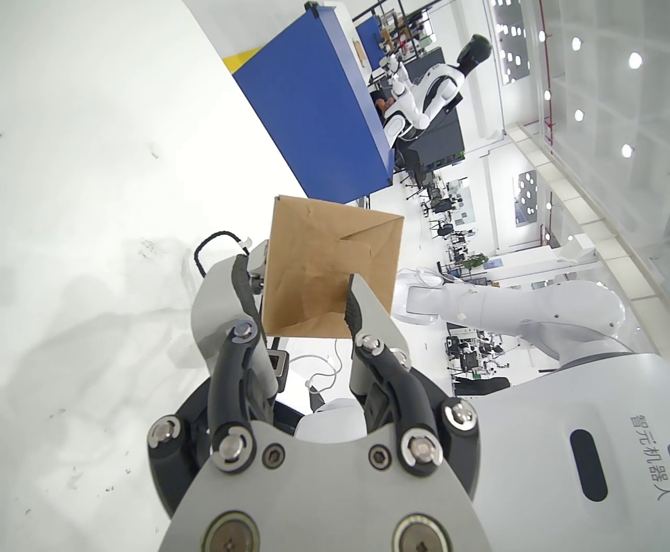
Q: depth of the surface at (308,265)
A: approximately 14.1cm
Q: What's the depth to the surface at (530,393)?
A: approximately 32.4cm
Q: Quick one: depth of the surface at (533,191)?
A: approximately 625.2cm
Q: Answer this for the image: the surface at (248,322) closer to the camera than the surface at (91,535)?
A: yes
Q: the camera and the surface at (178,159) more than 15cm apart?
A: yes
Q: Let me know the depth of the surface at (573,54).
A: approximately 392.4cm
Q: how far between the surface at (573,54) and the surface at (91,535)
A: approximately 746.2cm
